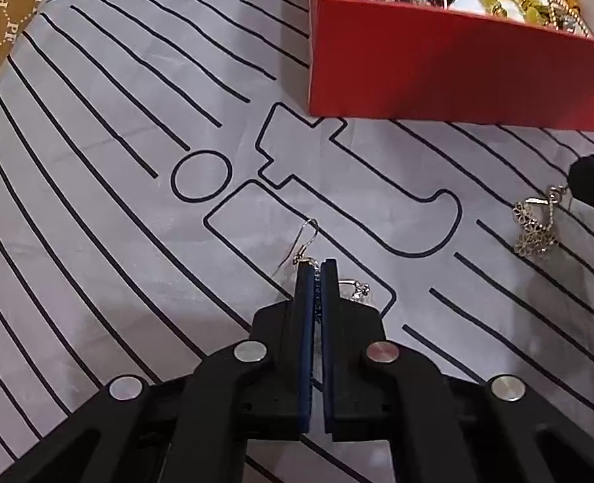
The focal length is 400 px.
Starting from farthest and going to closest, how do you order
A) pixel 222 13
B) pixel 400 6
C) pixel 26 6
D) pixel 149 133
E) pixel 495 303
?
1. pixel 26 6
2. pixel 222 13
3. pixel 149 133
4. pixel 495 303
5. pixel 400 6

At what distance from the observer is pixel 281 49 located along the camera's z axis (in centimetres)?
19.5

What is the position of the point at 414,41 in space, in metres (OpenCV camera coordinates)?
(0.044, -0.074, 0.133)

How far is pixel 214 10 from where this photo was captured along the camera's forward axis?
20.5 centimetres

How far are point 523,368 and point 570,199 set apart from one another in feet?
0.289

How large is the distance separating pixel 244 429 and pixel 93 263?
0.107 m

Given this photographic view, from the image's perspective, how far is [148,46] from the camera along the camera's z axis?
19.2cm

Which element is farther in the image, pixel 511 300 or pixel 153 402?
pixel 511 300

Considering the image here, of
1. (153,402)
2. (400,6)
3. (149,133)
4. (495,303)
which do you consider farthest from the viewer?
(149,133)

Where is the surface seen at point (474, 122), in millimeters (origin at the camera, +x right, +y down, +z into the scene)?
(88, -56, 178)

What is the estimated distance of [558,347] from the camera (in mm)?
142

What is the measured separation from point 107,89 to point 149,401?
0.166 meters

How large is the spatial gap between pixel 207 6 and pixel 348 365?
0.706ft

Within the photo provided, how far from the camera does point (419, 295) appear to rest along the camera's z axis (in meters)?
0.151

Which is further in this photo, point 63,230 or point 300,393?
point 63,230

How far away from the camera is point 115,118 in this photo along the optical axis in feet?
0.570

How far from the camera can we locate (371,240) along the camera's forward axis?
158 millimetres

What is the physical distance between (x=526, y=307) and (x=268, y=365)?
121 millimetres

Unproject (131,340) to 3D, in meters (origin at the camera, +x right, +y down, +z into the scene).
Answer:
(-0.061, 0.039, 0.139)

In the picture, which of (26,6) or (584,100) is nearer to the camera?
(584,100)

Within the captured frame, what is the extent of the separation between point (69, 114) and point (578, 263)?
0.843 ft

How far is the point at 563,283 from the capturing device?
5.98 inches

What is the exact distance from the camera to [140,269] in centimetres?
14.9
